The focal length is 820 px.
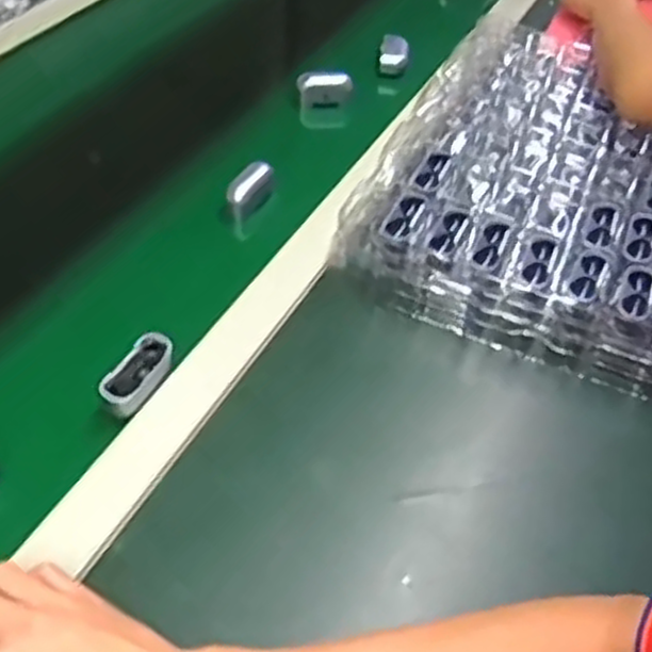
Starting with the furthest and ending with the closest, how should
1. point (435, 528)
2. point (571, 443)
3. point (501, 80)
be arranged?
point (501, 80) → point (571, 443) → point (435, 528)

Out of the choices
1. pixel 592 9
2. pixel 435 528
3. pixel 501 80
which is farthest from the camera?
pixel 592 9

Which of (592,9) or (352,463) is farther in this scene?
(592,9)

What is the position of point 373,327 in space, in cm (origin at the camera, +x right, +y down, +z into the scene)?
(3.8, 0.1, 65.1)

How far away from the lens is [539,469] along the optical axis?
1.841 ft

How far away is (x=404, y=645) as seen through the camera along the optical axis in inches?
16.82

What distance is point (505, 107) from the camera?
79.3 centimetres

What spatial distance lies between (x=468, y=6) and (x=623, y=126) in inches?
18.36

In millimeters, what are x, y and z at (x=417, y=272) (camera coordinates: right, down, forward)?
(72, -42, 646)

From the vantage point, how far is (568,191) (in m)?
0.72

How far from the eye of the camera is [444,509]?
0.54 meters

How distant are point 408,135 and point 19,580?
1.593ft

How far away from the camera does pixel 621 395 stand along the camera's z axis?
2.015 ft

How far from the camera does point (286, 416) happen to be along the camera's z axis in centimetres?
61.8

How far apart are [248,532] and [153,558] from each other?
0.07m

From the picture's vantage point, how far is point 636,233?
0.67m

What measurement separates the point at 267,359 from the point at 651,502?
295 millimetres

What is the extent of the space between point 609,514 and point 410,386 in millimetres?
168

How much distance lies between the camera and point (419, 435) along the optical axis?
0.59 metres

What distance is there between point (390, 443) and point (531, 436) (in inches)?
3.96

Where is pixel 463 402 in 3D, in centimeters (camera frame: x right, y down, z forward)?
(10.2, 5.6, 60.5)

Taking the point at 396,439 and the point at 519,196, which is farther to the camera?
the point at 519,196
